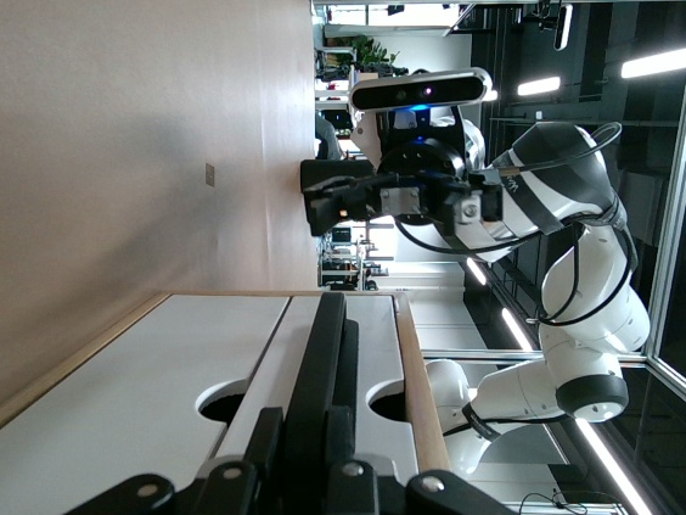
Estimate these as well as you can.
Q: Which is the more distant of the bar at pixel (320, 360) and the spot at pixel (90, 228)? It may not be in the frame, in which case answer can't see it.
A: the spot at pixel (90, 228)
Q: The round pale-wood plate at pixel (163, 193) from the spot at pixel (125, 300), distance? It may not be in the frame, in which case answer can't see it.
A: can't see it
